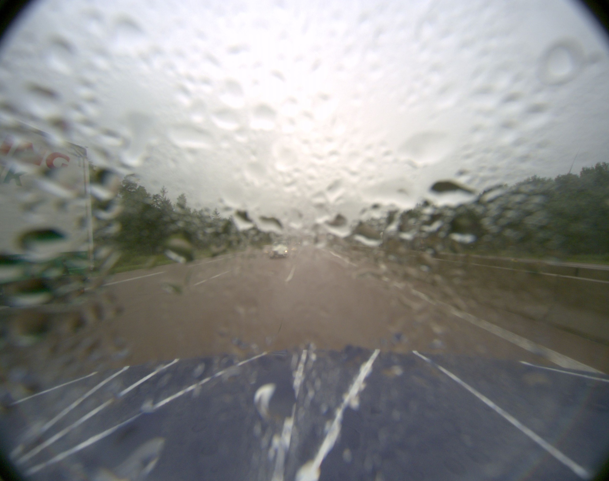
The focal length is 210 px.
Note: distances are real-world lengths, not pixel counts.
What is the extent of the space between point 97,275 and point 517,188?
7274 cm

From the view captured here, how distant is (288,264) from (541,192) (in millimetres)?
63119

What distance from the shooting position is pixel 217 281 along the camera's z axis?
369 inches

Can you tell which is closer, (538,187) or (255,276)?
(255,276)

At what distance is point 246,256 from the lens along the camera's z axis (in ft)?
78.7

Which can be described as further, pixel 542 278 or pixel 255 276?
pixel 255 276

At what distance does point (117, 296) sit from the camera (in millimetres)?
7126

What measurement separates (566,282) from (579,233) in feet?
159

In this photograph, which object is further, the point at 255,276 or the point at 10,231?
the point at 255,276

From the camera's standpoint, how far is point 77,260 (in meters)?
5.01

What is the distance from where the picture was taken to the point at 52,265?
14.8 ft

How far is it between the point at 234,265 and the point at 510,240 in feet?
187

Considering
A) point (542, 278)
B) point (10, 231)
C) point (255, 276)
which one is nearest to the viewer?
point (10, 231)

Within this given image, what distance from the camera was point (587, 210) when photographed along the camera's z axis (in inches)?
1465

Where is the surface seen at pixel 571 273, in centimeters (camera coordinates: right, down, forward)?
(643, 74, 517)

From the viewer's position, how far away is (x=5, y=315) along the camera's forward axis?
3.78 m

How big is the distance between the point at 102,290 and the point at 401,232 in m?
35.9

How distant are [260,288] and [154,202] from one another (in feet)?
134

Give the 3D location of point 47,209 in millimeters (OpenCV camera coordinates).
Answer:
(-5392, -697, 4470)

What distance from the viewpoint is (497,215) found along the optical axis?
51052 millimetres

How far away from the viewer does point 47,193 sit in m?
4.50

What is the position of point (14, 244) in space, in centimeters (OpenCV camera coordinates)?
(-536, 3, 393)

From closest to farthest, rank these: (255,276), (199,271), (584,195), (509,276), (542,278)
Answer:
(542,278), (509,276), (255,276), (199,271), (584,195)
